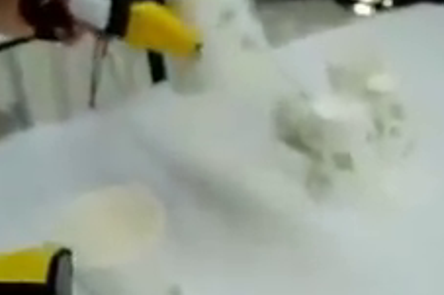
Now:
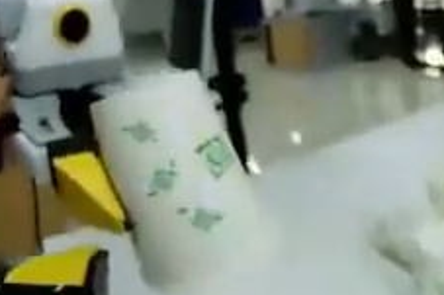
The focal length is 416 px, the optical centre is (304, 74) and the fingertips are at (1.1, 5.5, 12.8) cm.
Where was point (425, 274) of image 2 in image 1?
[324, 147]
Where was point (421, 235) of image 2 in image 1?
[315, 105]
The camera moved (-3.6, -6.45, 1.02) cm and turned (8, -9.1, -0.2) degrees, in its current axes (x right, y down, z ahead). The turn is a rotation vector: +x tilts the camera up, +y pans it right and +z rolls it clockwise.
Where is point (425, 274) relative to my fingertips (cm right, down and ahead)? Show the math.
Same point in image 1: (324, 147)
Lens distortion: too large to triangulate
Estimated depth ≈ 31.4 cm
Right of the camera ≈ 10.3 cm
Down from the camera ≈ 17.1 cm
Offset = (right, down, depth) - fingertips = (10.3, 17.1, 31.4) - (1.1, 5.5, 12.8) = (9.2, 11.6, 18.6) cm
Would closing now pinch that exact spot? no
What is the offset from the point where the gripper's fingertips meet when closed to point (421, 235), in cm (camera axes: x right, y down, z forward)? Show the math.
Same point in image 1: (315, 105)
Lens distortion: too large to triangulate
Estimated depth ≈ 33.4 cm
Right of the camera ≈ 10.3 cm
Down from the camera ≈ 14.1 cm
Offset = (right, down, depth) - fingertips = (10.3, 14.1, 33.4) - (1.1, 5.5, 12.8) = (9.2, 8.6, 20.6) cm
Would closing now pinch that exact spot? no
